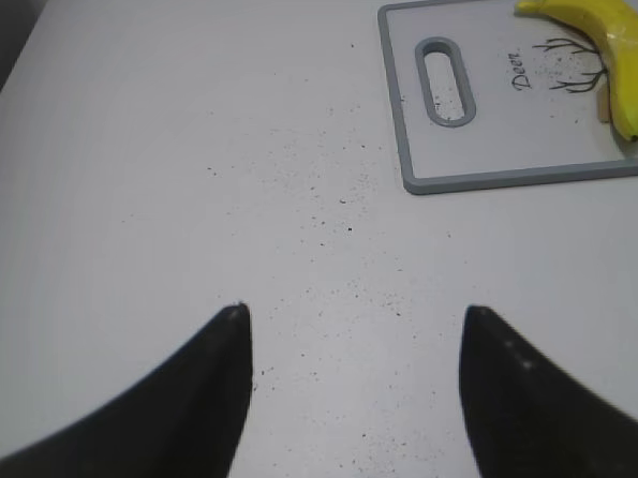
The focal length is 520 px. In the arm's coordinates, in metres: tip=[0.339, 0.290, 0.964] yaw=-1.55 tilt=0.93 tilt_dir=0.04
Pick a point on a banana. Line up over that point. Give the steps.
Banana: pixel (592, 11)
Going straight down, the gripper lands at: (356, 466)
Error right in the picture ~ 0.198 m
Error up in the picture ~ 0.344 m
Picture right, in the arm's axes = (cos(yaw), sin(yaw)) = (cos(-1.55), sin(-1.55)) = (0.021, -1.000)
Picture up, in the arm's axes = (-sin(yaw), cos(yaw)) = (1.000, 0.021)
Move = error right * picture right + error up * picture up = 0.198 * (0.021, -1.000) + 0.344 * (1.000, 0.021) = (0.348, -0.191) m
Target = tip + move = (0.339, 0.290) + (0.348, -0.191) = (0.687, 0.099) m
Length of the move = sqrt(0.348**2 + (-0.191)**2) = 0.397 m
Lined up already (within 0.02 m)? 0.397 >= 0.02, so no
